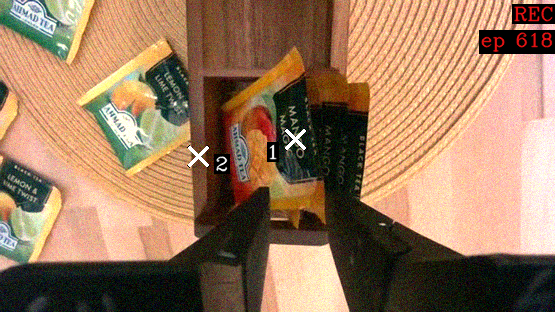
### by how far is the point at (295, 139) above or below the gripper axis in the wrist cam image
Up 0.020 meters.

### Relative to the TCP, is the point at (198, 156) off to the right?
No.

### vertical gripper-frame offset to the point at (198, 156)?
Up 0.004 meters.

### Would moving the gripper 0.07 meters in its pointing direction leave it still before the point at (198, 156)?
No.

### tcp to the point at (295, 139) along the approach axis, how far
0.017 meters.

